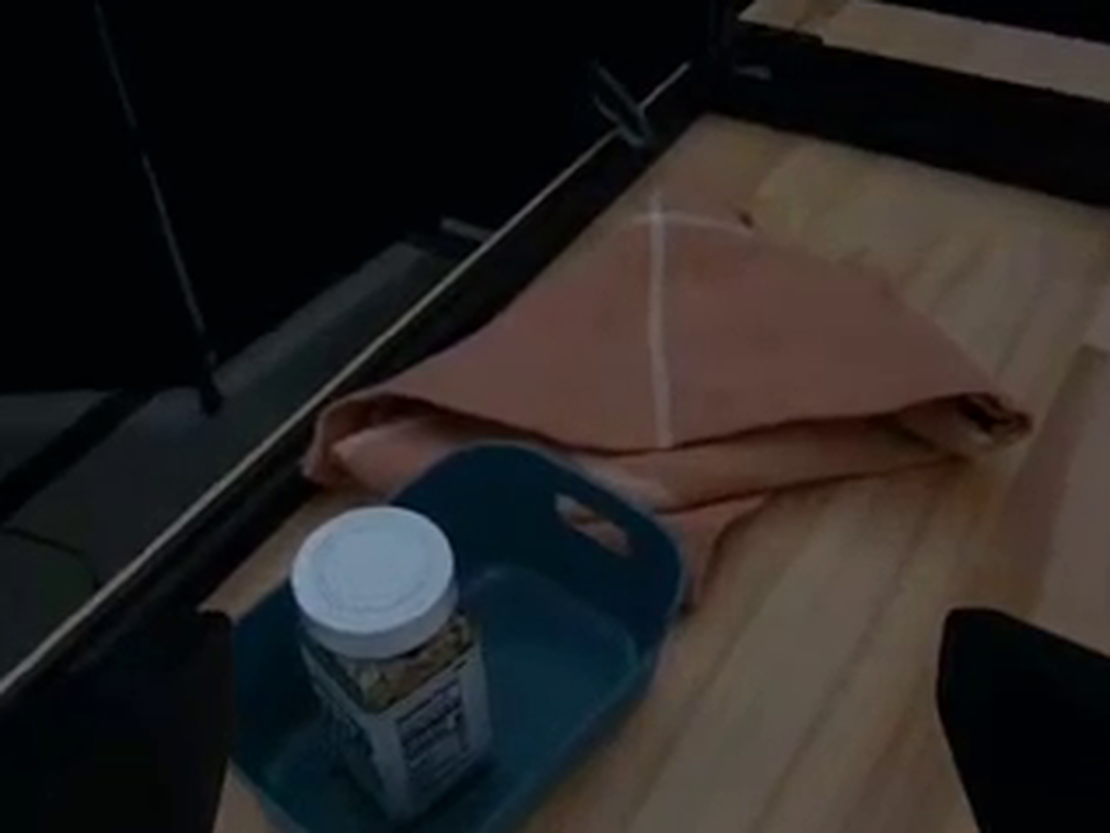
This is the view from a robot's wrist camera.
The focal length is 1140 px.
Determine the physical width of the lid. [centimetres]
4.4
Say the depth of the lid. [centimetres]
31.4
